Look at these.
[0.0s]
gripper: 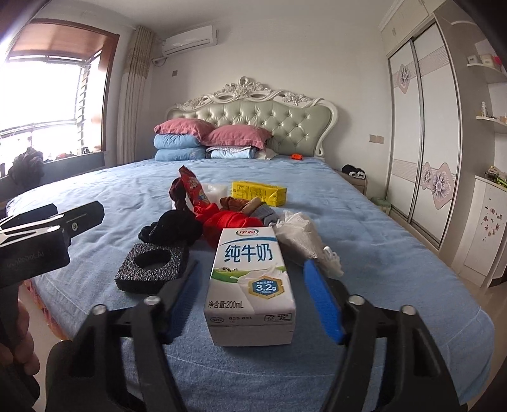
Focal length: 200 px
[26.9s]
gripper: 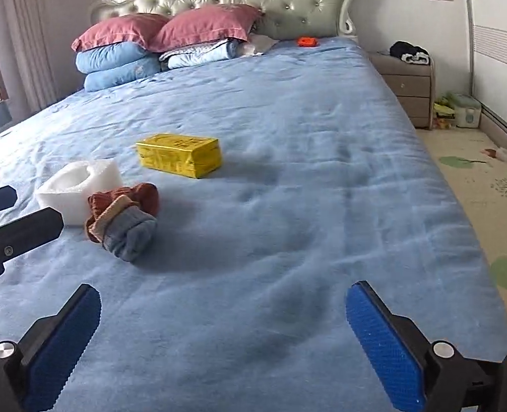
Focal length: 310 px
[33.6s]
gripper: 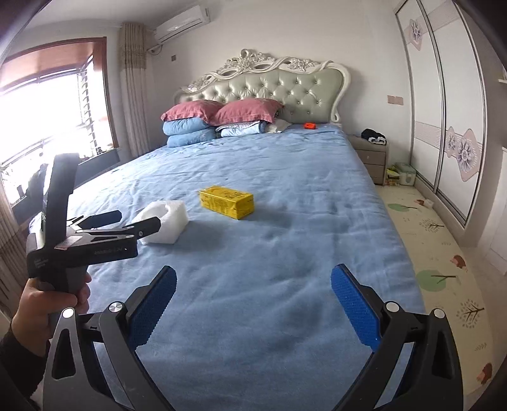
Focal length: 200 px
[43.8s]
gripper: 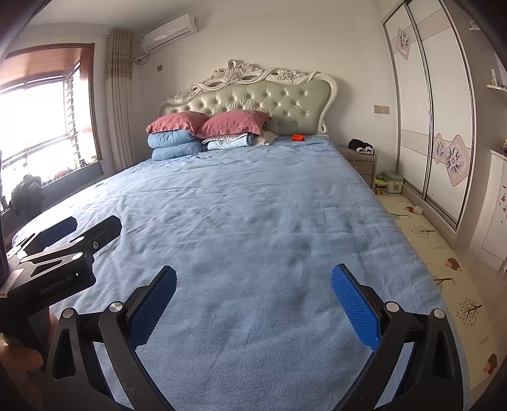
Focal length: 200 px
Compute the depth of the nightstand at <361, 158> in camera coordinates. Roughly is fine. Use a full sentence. The distance from the camera to the nightstand at <361, 158> is 1.5m.
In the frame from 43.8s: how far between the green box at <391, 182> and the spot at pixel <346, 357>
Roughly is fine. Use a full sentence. In the real scene, the green box at <391, 182> and the spot at pixel <346, 357> are separated by 2.1m, point to point.
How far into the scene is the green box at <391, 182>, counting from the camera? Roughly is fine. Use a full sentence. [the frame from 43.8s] The green box at <391, 182> is at a depth of 1.6m.
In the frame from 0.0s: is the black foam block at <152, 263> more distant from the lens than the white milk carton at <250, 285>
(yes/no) Yes.
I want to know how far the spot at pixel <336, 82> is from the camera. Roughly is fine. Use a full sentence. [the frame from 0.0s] The image puts the spot at pixel <336, 82> at a depth of 1.7m.
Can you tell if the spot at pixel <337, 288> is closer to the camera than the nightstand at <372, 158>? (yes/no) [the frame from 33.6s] Yes.
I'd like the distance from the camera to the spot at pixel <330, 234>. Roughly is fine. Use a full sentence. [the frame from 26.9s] From where the picture was taken, the spot at pixel <330, 234> is about 0.3m away.
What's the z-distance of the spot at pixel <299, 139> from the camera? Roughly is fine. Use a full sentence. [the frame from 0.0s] The spot at pixel <299, 139> has a depth from the camera of 2.0m.
